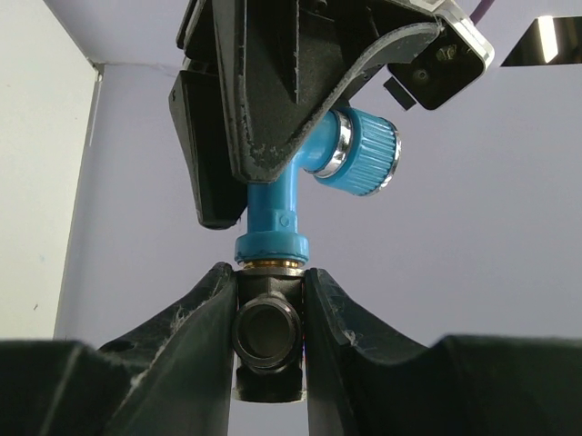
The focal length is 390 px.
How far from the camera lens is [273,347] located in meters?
0.117

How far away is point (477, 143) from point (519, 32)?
0.232 meters

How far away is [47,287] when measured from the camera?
70.7cm

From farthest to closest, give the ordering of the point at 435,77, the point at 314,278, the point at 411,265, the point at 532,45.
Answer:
the point at 532,45 → the point at 411,265 → the point at 435,77 → the point at 314,278

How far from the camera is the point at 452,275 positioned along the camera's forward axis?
0.761m

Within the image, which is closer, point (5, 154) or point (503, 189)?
point (5, 154)

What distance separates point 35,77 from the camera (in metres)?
0.661

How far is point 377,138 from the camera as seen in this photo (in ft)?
0.539

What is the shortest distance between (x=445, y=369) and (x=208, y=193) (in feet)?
0.399

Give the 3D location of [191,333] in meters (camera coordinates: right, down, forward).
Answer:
(-0.020, 0.023, 0.077)

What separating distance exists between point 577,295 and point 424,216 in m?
0.311

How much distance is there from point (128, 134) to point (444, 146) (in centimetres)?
69.4

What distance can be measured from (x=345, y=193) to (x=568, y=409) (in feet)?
2.583

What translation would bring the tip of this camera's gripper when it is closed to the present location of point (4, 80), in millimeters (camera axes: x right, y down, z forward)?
(-434, -230, 432)

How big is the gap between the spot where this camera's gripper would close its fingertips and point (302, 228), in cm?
64.6

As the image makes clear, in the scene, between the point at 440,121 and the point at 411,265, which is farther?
the point at 440,121

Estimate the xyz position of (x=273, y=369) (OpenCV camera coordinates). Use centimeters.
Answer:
(-0.5, 4.5, 11.8)

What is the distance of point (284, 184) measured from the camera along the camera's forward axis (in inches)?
5.47

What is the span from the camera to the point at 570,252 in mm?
765

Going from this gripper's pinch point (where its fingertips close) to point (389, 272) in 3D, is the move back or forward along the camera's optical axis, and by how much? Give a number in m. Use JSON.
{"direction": "forward", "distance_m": 0.617}

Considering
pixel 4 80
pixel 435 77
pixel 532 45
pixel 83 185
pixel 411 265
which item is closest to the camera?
pixel 435 77

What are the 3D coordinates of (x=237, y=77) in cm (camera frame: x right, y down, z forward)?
(-1.7, -4.4, 12.3)

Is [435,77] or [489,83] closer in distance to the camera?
[435,77]

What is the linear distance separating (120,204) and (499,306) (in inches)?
31.11

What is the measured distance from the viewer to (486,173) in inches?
32.07

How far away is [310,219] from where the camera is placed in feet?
2.623

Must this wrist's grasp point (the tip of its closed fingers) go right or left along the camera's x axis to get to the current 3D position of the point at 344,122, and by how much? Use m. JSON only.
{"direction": "right", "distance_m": 0.029}
